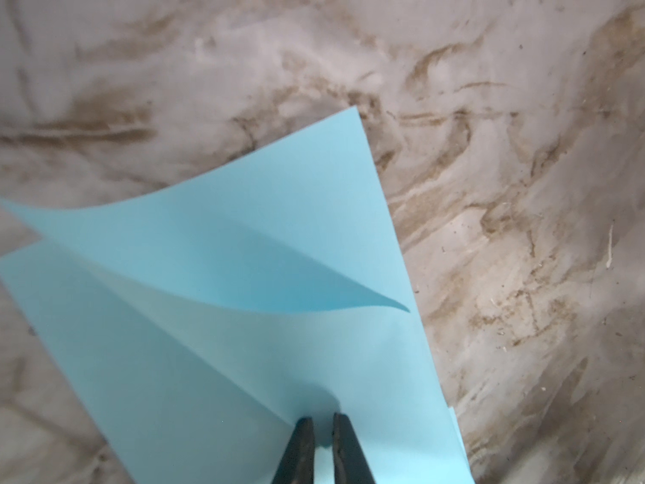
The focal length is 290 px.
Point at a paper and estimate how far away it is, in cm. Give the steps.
Pixel: (216, 302)
Opposite edges: (79, 397), (417, 310)
Span in pixels = √((417 - 79)² + (397 - 310)²) = 349 px
True span ≈ 10.3 cm
Distance from the camera = focal length · true span / span in pixels = 290 · 10.3 / 349 = 8.6 cm
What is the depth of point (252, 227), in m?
0.083
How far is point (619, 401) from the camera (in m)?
0.141
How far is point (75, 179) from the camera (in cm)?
7.1
